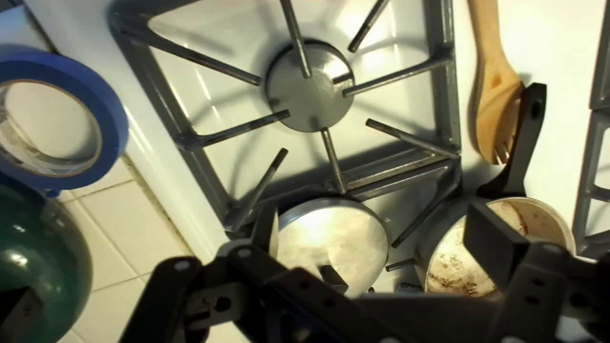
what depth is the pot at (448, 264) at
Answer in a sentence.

From where the picture was taken, the pot at (448, 264) is about 0.419 m away.

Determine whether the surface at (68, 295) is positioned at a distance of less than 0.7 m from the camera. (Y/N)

Y

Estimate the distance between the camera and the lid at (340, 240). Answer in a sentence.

The distance between the lens and the lid at (340, 240) is 0.361 m.

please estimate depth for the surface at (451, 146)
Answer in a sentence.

By my estimate, the surface at (451, 146) is 0.358 m from the camera.

